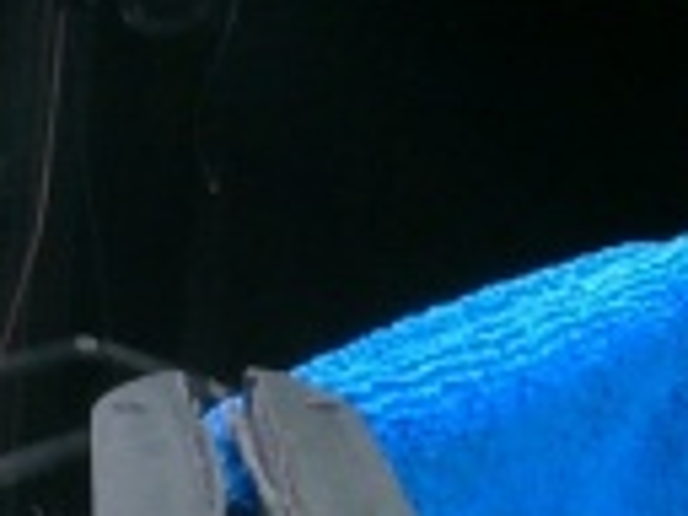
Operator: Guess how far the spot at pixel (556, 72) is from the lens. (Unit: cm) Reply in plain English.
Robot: Looking through the camera, the spot at pixel (556, 72) is about 120.1 cm away.
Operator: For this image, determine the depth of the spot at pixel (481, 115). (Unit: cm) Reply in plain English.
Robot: The camera is separated from the spot at pixel (481, 115) by 125.0 cm.
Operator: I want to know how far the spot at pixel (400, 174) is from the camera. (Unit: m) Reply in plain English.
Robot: The z-distance from the camera to the spot at pixel (400, 174) is 1.311 m.
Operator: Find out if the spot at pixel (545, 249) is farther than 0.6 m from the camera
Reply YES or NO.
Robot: YES
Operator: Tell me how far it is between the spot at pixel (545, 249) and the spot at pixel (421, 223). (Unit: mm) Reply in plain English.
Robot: The vector from the spot at pixel (545, 249) to the spot at pixel (421, 223) has a length of 139 mm.
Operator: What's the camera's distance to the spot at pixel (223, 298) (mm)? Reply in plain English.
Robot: The camera sees the spot at pixel (223, 298) at a depth of 1463 mm.
